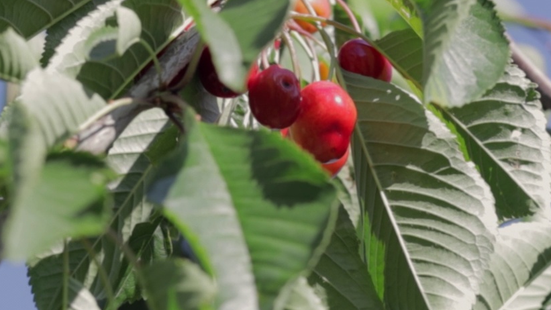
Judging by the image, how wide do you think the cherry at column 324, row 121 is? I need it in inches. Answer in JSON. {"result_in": 0.8}
